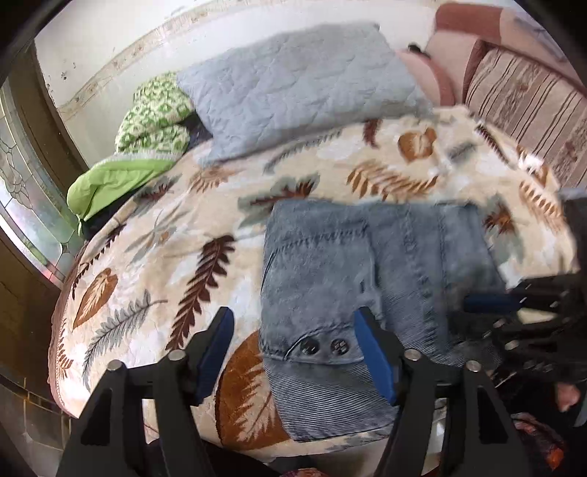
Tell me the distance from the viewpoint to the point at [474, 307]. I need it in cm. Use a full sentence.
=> The point at [474, 307] is at a depth of 13.9 cm.
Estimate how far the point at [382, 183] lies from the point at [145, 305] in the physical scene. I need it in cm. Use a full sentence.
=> Going straight from the point at [145, 305] to the point at [382, 183] covers 41.3 cm.
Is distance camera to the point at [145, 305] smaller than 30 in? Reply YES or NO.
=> YES
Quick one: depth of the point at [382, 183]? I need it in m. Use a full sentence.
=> In this image, the depth of the point at [382, 183] is roughly 0.339 m.
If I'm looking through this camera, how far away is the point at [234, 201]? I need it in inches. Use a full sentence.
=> In this image, the depth of the point at [234, 201] is roughly 15.2 in.
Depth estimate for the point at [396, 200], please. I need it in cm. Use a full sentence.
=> From the lens, the point at [396, 200] is about 30.5 cm away.
